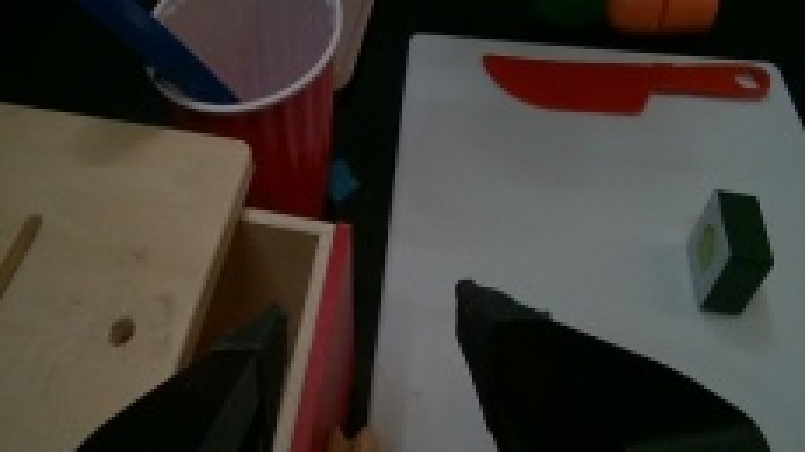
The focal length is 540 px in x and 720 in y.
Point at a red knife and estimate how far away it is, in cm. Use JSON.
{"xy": [624, 89], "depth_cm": 35.8}
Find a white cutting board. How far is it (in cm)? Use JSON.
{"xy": [582, 218], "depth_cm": 30.9}
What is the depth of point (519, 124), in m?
0.347
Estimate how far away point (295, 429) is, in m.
0.158
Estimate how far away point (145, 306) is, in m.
0.165
